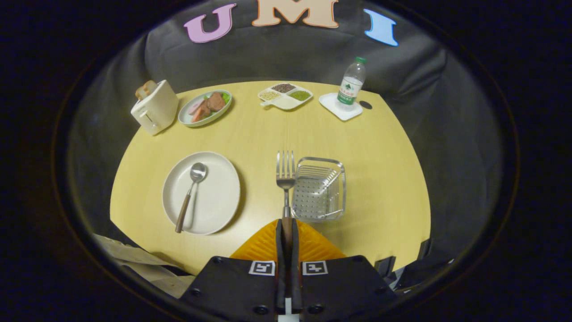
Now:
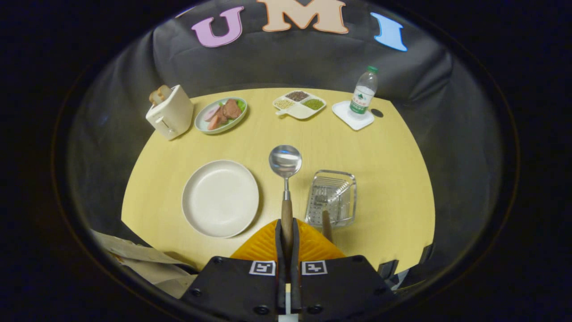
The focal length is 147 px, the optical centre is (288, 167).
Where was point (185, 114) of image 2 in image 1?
[169, 108]
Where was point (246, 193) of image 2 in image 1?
[227, 186]
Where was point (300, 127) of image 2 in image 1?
[285, 117]
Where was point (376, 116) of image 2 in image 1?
[365, 108]
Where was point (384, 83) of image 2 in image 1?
[373, 76]
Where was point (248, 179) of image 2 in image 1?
[230, 171]
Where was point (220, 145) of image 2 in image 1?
[202, 137]
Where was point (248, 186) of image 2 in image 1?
[229, 179]
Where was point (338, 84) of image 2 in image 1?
[325, 77]
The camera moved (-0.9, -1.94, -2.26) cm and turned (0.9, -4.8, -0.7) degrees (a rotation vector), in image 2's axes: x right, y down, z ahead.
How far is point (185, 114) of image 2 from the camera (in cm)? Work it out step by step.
In image 1: (169, 108)
Lens distortion: too large to triangulate
Depth by eye: about 44.7 cm
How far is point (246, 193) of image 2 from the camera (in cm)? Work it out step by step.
In image 1: (227, 186)
Lens distortion: small
Corrected for the turn = (227, 186) rotated by (-0.9, 4.8, 0.7) degrees = (241, 187)
Parallax in y = 187 - 193 = -6 px, too small to triangulate
Depth by eye: about 32.8 cm
